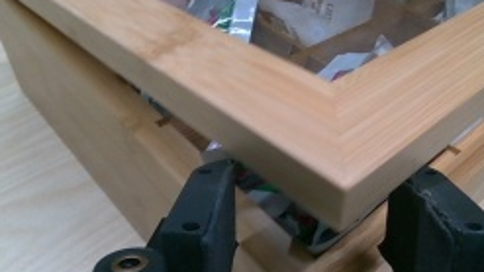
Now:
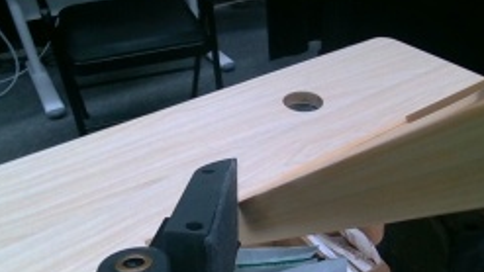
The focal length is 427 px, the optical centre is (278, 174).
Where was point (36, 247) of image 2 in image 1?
out of view
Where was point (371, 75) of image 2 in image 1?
out of view
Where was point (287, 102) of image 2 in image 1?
out of view
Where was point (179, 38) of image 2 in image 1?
out of view
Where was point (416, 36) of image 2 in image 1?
out of view
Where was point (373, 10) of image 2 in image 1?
out of view
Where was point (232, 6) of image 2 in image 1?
out of view
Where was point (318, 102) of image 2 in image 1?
out of view
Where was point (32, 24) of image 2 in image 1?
out of view
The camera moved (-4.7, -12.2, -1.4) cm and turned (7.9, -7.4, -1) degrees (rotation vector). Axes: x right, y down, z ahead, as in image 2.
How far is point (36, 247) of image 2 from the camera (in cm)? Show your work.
Match in image 1: out of view, so can't triangulate
Depth by eye ≈ 34.3 cm
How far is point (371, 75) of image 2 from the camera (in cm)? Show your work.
Match in image 1: out of view, so can't triangulate
Depth by eye ≈ 58.8 cm
